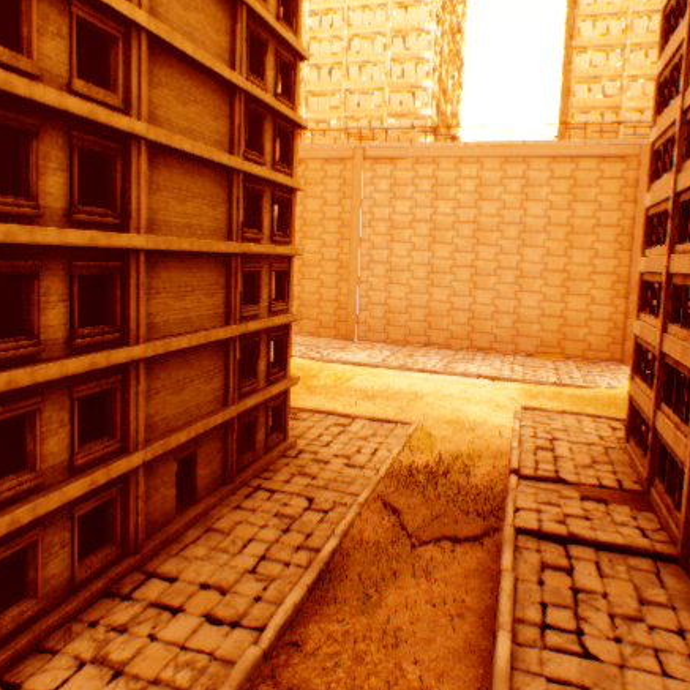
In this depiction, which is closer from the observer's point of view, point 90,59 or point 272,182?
point 90,59

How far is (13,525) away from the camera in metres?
12.1

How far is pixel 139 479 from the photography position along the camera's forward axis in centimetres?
1574

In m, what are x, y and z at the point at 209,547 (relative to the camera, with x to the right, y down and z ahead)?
(-4.16, 6.23, 17.01)

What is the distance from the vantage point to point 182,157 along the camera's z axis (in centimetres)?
1607

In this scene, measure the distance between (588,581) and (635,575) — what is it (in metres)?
1.66

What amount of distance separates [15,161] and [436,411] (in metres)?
23.1

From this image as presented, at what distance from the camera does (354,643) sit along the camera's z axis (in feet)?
42.1

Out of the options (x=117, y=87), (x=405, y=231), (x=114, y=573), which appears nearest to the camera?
(x=117, y=87)

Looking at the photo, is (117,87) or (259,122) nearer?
(117,87)

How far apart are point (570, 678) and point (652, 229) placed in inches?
763

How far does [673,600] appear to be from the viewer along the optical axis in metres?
13.5

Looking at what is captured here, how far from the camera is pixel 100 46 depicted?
1403cm

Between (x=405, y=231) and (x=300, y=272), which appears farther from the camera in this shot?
(x=300, y=272)

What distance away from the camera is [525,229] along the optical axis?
42.6m

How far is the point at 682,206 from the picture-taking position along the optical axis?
57.1ft

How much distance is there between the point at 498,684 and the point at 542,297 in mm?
36991

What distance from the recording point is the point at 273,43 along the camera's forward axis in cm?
2033

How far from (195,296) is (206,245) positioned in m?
1.77

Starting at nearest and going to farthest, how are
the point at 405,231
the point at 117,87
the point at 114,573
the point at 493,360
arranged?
the point at 117,87
the point at 114,573
the point at 493,360
the point at 405,231

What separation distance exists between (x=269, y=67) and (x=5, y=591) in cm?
1944

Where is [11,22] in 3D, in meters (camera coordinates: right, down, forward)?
(-8.98, -8.82, 13.82)

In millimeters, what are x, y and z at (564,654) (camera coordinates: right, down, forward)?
(5070, 6994, 11830)
